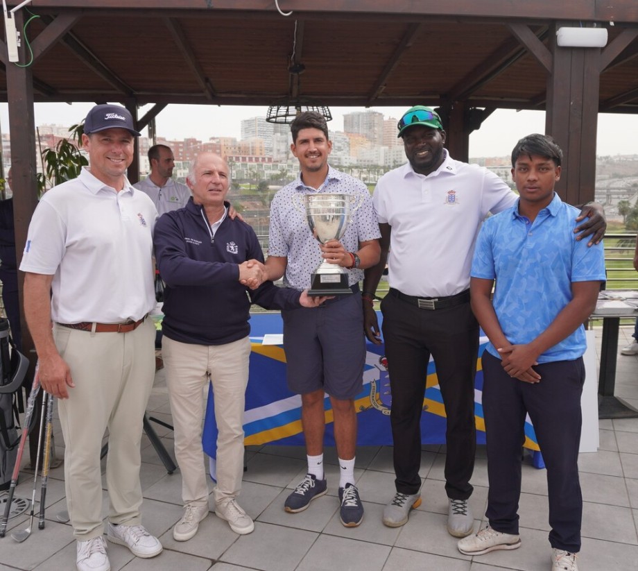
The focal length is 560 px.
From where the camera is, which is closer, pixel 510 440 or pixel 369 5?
pixel 510 440

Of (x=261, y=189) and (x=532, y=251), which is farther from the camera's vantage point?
(x=261, y=189)

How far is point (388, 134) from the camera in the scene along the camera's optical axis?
20.2ft

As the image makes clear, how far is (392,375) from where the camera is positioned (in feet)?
8.34

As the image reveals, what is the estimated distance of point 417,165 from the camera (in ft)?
7.93

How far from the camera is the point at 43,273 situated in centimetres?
208

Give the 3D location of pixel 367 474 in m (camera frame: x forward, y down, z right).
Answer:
(3.10, 1.04, 0.27)

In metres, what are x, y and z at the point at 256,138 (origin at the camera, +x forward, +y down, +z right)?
(6.49, -1.69, -0.72)

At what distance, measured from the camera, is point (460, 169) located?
242 cm

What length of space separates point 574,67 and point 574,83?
90mm

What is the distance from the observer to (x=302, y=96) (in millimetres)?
6094

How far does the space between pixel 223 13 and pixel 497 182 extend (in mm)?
1785

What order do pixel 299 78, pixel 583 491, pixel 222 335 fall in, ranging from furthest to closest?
1. pixel 299 78
2. pixel 583 491
3. pixel 222 335

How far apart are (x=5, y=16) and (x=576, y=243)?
2.93m

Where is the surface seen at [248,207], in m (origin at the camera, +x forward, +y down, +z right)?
(5.57, -0.77, -0.69)

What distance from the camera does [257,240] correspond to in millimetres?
2555

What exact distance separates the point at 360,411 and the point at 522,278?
4.55ft

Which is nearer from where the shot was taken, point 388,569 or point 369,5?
point 388,569

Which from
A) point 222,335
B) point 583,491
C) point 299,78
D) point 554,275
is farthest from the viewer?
point 299,78

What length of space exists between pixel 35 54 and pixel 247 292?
172 cm

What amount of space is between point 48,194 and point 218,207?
66 cm

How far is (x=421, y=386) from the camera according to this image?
2541mm

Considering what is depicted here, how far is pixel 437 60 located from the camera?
4.91 m
